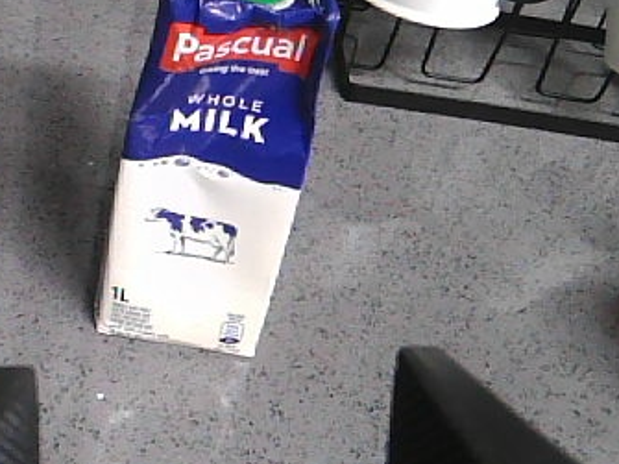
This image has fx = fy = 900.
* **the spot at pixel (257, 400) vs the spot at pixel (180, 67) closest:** spot at pixel (180, 67)
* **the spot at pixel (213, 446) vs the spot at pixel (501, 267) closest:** spot at pixel (213, 446)
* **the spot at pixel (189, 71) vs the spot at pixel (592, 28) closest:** spot at pixel (189, 71)
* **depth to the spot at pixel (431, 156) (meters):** 0.579
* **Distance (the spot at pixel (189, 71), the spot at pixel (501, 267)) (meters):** 0.264
